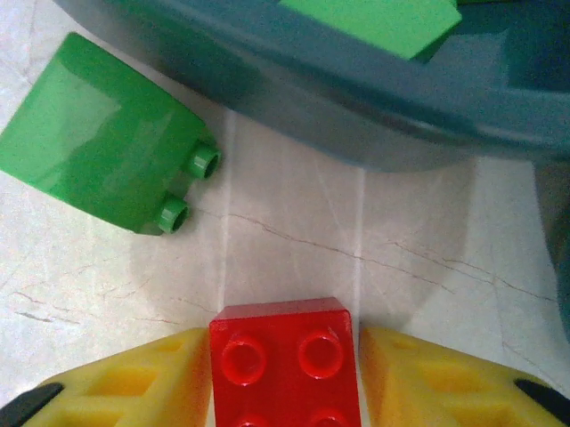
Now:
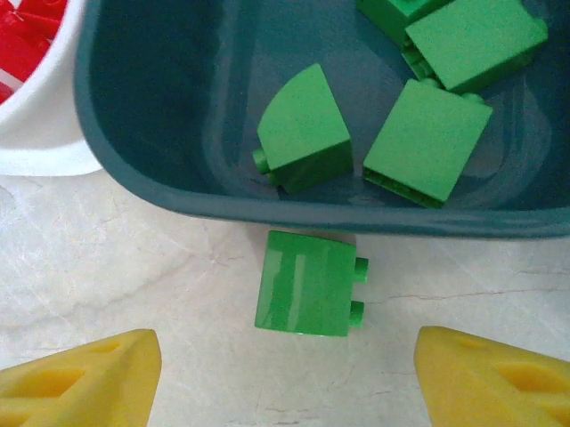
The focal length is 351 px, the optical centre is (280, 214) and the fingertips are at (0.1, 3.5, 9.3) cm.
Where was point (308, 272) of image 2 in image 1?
[116, 129]
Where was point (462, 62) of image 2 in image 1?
out of view
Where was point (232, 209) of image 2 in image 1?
out of view
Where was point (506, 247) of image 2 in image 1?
[394, 206]
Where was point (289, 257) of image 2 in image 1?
[90, 92]
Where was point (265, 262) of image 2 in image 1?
[44, 78]
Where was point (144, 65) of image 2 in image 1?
out of view
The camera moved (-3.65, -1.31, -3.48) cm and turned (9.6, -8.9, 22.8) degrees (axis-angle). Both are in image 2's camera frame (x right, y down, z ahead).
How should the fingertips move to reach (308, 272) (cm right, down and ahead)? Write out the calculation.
Match in image 1: (116, 129)
Lens distortion: small
Without the rotation = (116, 129) rotated by (-9.6, 8.9, -22.8) degrees = (171, 246)
Parallax in x = 171 - 308 = -137 px
Pixels from centre = 171 - 280 = -109 px
Depth = (focal length · move right - pixels from centre · move ahead) / parallax = (351 · (-3.65) - (-109) · (-3.48)) / (-137) = (-1281.15 - 379.32) / (-137) = -1660.47 / (-137) = 12.1 cm
Right of the camera = (x - centre x) · depth / focal length = (308 - 280) · 12.1 / 351 = 1.0 cm
Down from the camera = (y - centre y) · depth / focal length = (272 - 214) · 12.1 / 351 = 2.0 cm
From the fingertips = (right, down, depth) - fingertips = (1.0, 2.0, 12.1) - (0.1, 3.5, 9.3) = (0.9, -1.5, 2.8) cm
If I closed now, would that point be between the fingertips? no
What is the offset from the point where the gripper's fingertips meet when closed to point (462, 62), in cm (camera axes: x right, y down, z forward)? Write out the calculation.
Match in image 1: out of view, so can't triangulate
Depth ≈ 12.7 cm
Right of the camera ≈ 6.7 cm
Down from the camera ≈ -5.6 cm
From the fingertips = (right, down, depth) - fingertips = (6.7, -5.6, 12.7) - (0.1, 3.5, 9.3) = (6.6, -9.1, 3.4) cm
If I closed now, would that point be between the fingertips? no
